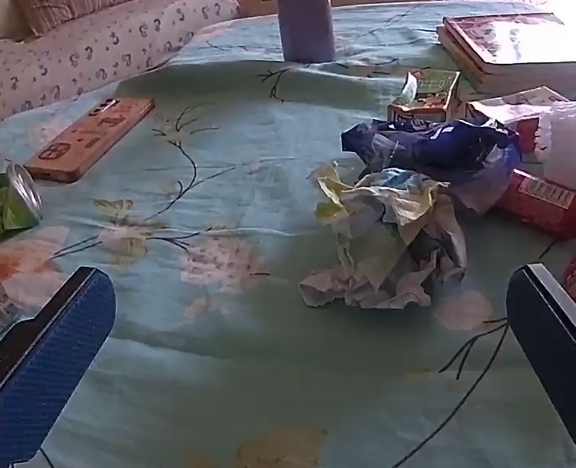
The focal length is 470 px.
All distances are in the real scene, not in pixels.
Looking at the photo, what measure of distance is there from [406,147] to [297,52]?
30.1 cm

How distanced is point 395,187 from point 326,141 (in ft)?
0.595

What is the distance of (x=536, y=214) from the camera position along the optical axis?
0.809 feet

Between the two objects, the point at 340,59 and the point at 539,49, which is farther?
the point at 340,59

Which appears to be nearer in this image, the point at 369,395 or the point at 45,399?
the point at 45,399

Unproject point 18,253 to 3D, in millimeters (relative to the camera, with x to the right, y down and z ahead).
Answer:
(-189, 22, 298)

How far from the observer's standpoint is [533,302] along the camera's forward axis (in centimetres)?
9.0

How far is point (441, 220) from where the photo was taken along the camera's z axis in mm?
221

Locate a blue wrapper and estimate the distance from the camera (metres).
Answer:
[431, 148], 0.239 metres

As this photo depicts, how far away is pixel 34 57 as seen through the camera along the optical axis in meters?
1.338

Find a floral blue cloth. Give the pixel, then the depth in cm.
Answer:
(254,398), 20.2 cm

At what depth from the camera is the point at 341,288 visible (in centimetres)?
23.5

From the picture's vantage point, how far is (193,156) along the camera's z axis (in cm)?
38.9

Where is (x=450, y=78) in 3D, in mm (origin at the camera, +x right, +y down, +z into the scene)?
(142, -131, 380)

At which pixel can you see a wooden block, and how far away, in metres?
(93, 137), 0.434 metres

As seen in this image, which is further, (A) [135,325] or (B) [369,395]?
(A) [135,325]

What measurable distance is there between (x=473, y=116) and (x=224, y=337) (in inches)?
9.51

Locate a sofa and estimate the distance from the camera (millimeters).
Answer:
(24, 60), 1319 millimeters

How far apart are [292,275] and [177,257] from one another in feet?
0.245

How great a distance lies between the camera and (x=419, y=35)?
56.5 cm

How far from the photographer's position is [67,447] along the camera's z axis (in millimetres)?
183
